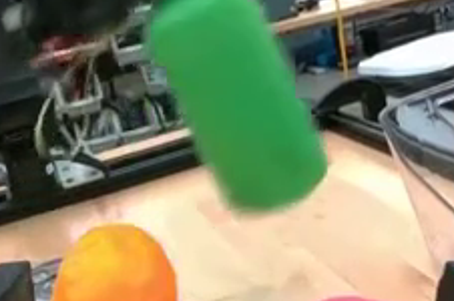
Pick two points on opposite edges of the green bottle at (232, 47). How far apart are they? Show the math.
Physical span ≈ 6.9 cm
Endpoints: (167, 79), (272, 29)
Span in the image = sqrt((272 - 167)^2 + (79 - 29)^2) = 116 px
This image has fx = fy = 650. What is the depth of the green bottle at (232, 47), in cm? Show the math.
Depth = focal length * physical span / span in the image = 650 * 6.9 / 116 = 38.7 cm
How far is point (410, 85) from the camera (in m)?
1.90
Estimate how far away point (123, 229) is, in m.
0.37
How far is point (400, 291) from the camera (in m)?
0.43
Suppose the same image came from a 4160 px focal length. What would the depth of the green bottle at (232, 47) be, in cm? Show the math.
Depth = focal length * physical span / span in the image = 4160 * 6.9 / 116 = 247.4 cm
